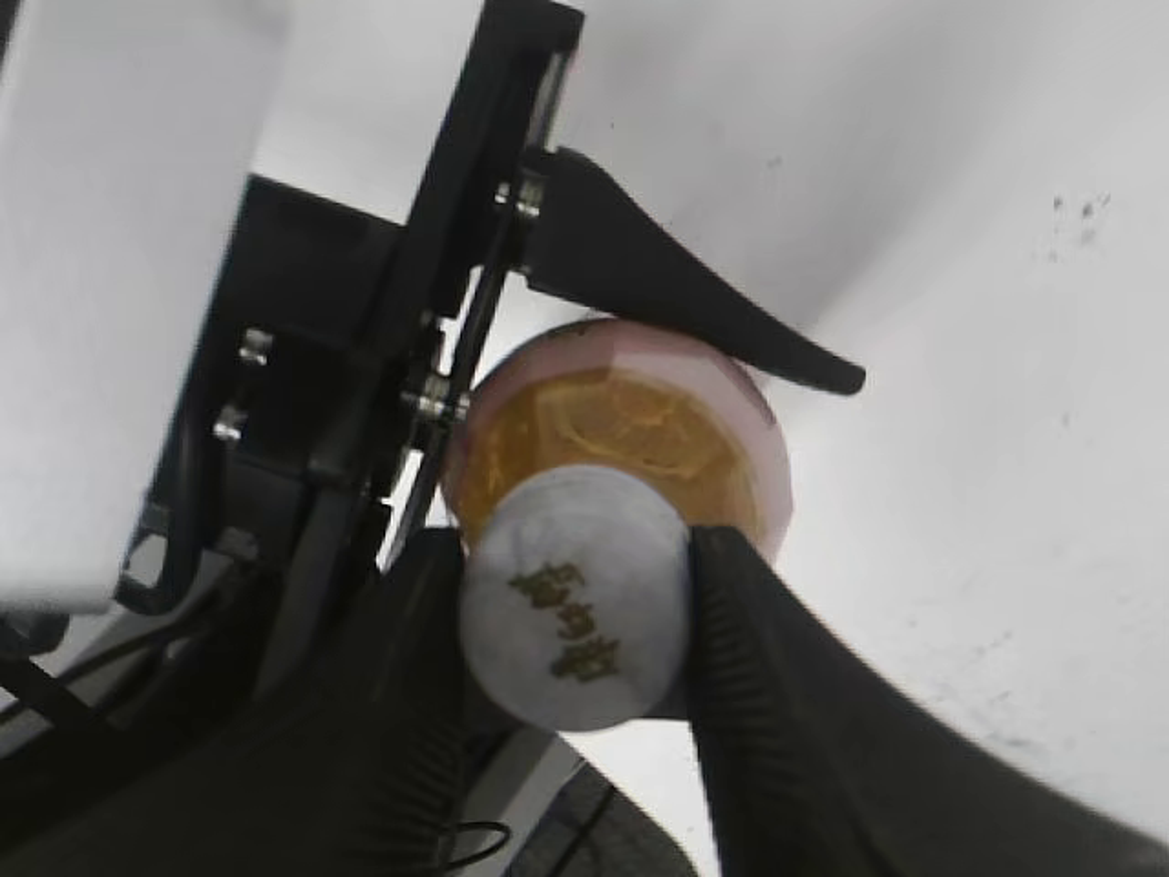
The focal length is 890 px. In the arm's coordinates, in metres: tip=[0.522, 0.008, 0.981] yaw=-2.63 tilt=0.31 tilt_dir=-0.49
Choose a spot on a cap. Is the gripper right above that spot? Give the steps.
Cap: at (576, 596)
Going straight down, the gripper lands at: (580, 593)
Offset right in the image ~ 0.002 m
Offset up in the image ~ 0.006 m
Image right, in the arm's axes = (cos(yaw), sin(yaw)) = (cos(-2.63), sin(-2.63)) = (-0.872, -0.490)
Image up, in the arm's axes = (-sin(yaw), cos(yaw)) = (0.490, -0.872)
Move = offset right * image right + offset up * image up = 0.002 * (-0.872, -0.490) + 0.006 * (0.490, -0.872) = (0.001, -0.006) m
Target = tip + move = (0.522, 0.008) + (0.001, -0.006) = (0.523, 0.002) m
Distance to move = sqrt(0.001**2 + (-0.006)**2) = 0.006 m
Lined up (within 0.02 m)? 0.006 < 0.02, so yes
